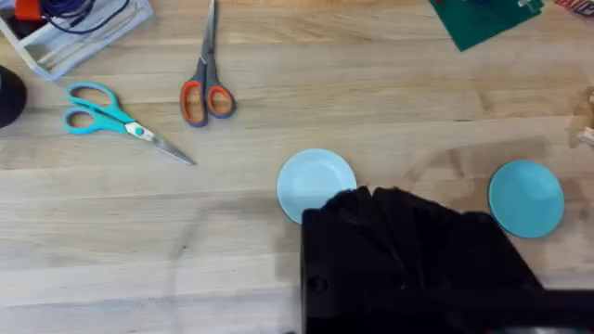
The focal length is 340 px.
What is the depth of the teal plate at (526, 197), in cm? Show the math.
Real size ≈ 11.7 cm
Edge pixels: (525, 160), (525, 237)
Size in pixels = 237 − 160 = 77 px
Distance from the camera = focal length × real size / size in pixels = 340 × 11.7 / 77 = 51.7 cm
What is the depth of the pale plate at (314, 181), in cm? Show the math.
Real size ≈ 11.2 cm
Edge pixels: (279, 200), (343, 159)
Size in pixels = √((343 − 279)² + (200 − 159)²) = 76 px
Distance from the camera = focal length × real size / size in pixels = 340 × 11.2 / 76 = 50.1 cm
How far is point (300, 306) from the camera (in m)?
0.47
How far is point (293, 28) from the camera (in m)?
0.53
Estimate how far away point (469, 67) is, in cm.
53.9
